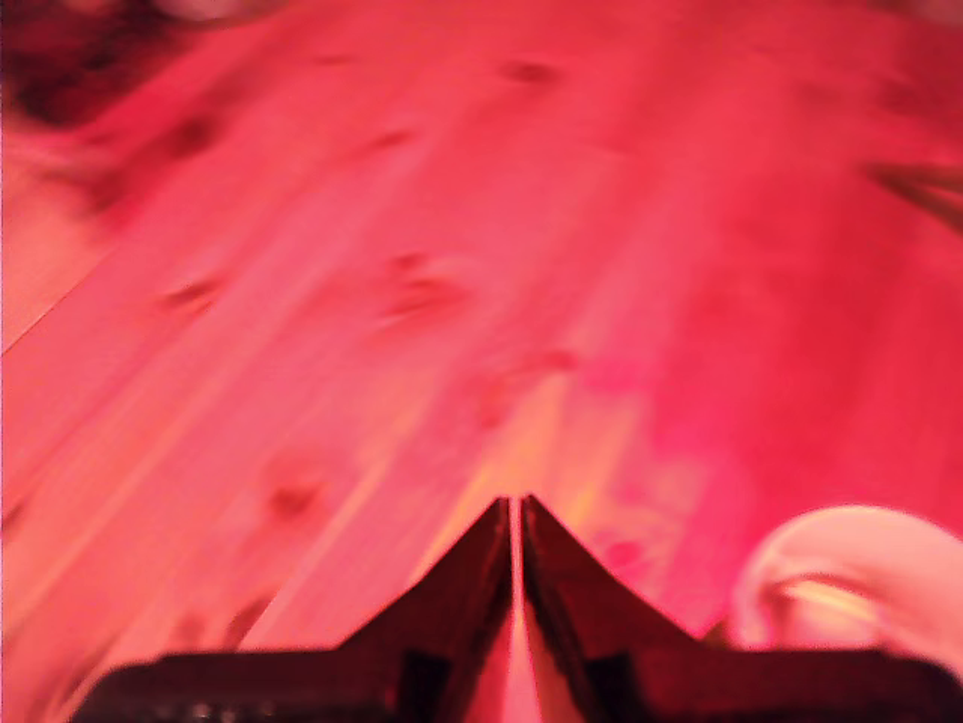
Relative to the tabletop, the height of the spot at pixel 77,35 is 43 millimeters.
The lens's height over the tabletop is 298 millimeters.
